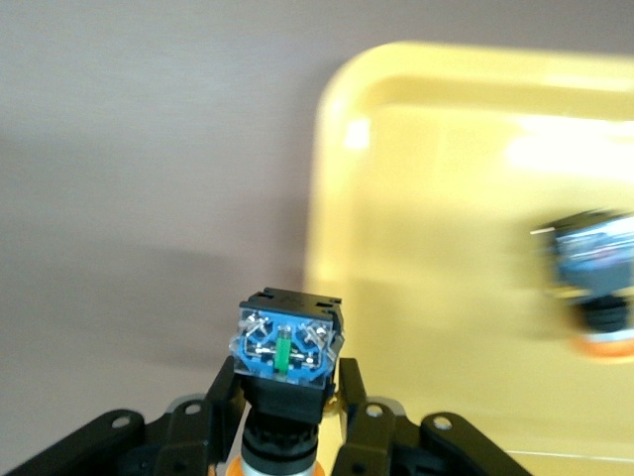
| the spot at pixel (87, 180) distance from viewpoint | 22.1 cm |
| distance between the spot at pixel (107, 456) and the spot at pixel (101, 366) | 17.3 cm |
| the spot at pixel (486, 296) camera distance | 23.2 cm |
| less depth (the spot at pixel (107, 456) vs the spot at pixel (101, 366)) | the spot at pixel (107, 456) |
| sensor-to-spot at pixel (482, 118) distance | 21.1 cm |
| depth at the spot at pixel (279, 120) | 21.2 cm |
